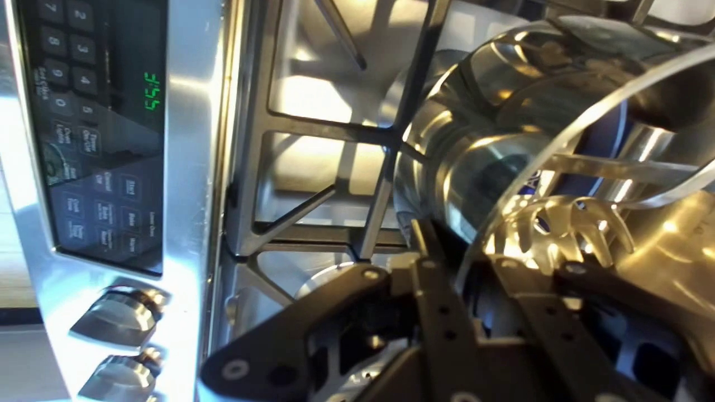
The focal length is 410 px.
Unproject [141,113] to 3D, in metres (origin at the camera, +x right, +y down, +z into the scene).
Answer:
(-0.139, -0.057, 0.261)

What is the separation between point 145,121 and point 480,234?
0.752 feet

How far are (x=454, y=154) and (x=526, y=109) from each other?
0.03 m

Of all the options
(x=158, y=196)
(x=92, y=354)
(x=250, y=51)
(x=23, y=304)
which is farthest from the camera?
(x=23, y=304)

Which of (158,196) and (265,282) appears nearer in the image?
(158,196)

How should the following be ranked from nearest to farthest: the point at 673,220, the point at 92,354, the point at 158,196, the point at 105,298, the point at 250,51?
1. the point at 673,220
2. the point at 250,51
3. the point at 158,196
4. the point at 105,298
5. the point at 92,354

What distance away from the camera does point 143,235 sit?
0.30 m

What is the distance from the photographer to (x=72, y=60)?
24.9 cm

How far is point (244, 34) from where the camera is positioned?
24.0cm

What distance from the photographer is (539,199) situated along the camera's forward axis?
201mm

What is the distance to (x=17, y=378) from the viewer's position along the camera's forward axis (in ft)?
4.15

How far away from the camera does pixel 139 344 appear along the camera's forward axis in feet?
1.02

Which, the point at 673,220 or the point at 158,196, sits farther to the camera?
the point at 158,196

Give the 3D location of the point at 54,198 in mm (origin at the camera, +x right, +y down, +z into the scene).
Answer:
(-219, -3, 295)

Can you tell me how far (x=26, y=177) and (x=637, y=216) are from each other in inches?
15.13

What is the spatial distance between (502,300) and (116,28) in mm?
257

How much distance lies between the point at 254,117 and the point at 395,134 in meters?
0.09

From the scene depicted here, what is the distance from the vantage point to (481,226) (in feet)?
0.42

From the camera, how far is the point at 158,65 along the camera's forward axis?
0.25 meters

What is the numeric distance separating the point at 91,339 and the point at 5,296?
4.757 ft

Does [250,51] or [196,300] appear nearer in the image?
[250,51]

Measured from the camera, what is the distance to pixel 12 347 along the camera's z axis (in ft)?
4.40

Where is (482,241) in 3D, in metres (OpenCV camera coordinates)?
(0.038, 0.012, 0.129)
